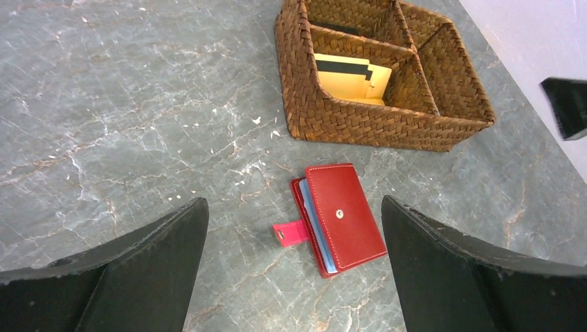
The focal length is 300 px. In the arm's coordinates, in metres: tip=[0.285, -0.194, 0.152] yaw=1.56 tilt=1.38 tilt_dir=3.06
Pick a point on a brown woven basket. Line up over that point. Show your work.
Brown woven basket: at (404, 124)
Spot straight below the gripper: (237, 256)
Error right in the picture ≈ 0.164 m
Error up in the picture ≈ 0.147 m
Picture right, in the arm's axes = (cos(yaw), sin(yaw)) = (cos(1.56), sin(1.56)) = (0.011, 1.000)
Picture up, in the arm's axes = (-sin(yaw), cos(yaw)) = (-1.000, 0.011)
Move = error right * picture right + error up * picture up = 0.164 * (0.011, 1.000) + 0.147 * (-1.000, 0.011) = (-0.145, 0.166) m
Goal = tip + move = (0.285, -0.194) + (-0.145, 0.166) = (0.140, -0.028) m
Distance to move = sqrt((-0.145)^2 + 0.166^2) = 0.220 m
Lined up before the move (within 0.02 m)? 0.220 >= 0.02, so no
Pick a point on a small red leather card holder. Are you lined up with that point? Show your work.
Small red leather card holder: at (343, 234)
Spot straight below the gripper: (237, 256)
Error right in the picture ≈ 0.095 m
Error up in the picture ≈ 0.023 m
Picture right, in the arm's axes = (cos(yaw), sin(yaw)) = (cos(1.56), sin(1.56)) = (0.011, 1.000)
Picture up, in the arm's axes = (-sin(yaw), cos(yaw)) = (-1.000, 0.011)
Move = error right * picture right + error up * picture up = 0.095 * (0.011, 1.000) + 0.023 * (-1.000, 0.011) = (-0.022, 0.095) m
Goal = tip + move = (0.285, -0.194) + (-0.022, 0.095) = (0.263, -0.099) m
Distance to move = sqrt((-0.022)^2 + 0.095^2) = 0.098 m
Lined up (within 0.02 m)? 0.098 >= 0.02, so no
